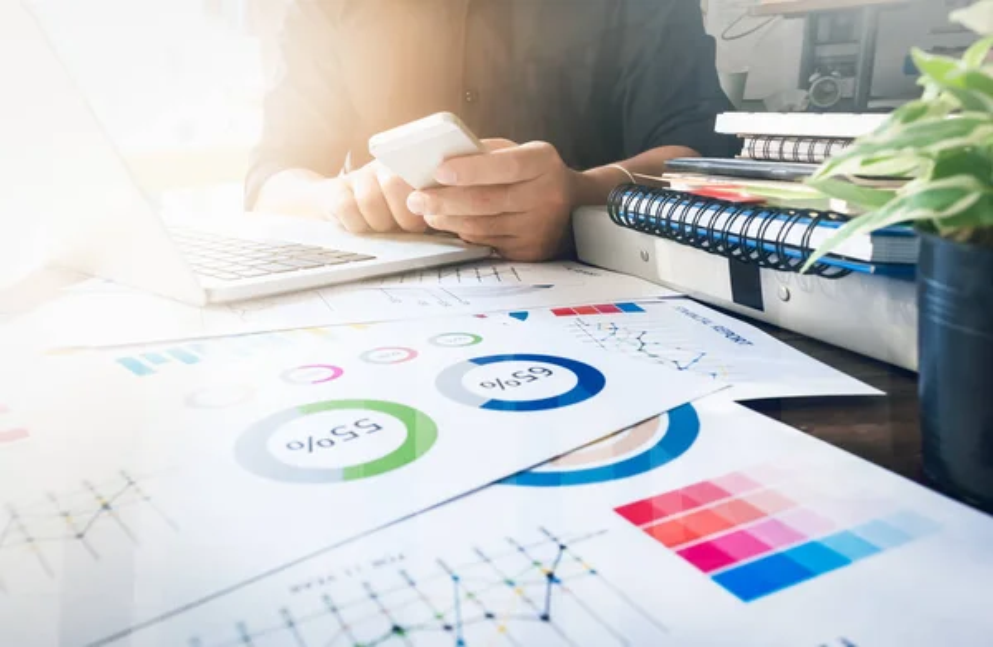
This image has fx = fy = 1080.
A grasp on the white smartphone requires a jaw opening of about 2.1 inches.
The white smartphone sits 34.0 inches from the camera.
